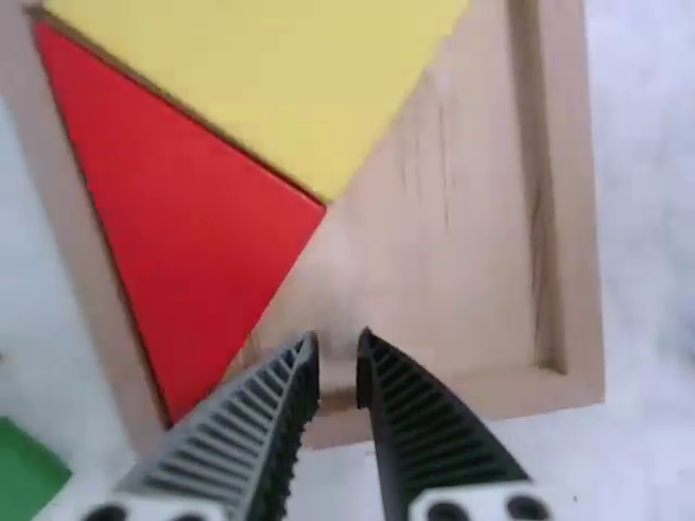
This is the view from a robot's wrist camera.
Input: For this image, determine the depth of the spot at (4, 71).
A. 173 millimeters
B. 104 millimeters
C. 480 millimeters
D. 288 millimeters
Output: B.
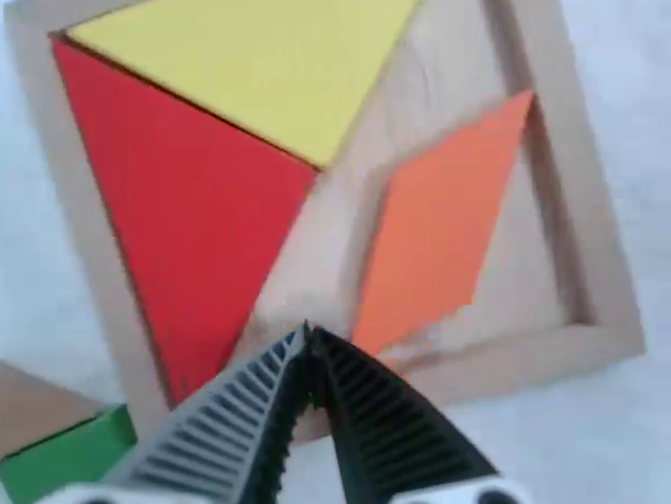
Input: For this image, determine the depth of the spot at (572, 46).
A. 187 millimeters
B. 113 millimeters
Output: B.
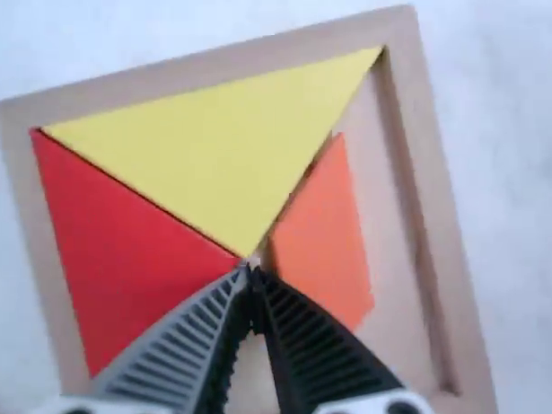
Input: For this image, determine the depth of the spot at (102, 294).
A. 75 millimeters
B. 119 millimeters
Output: B.
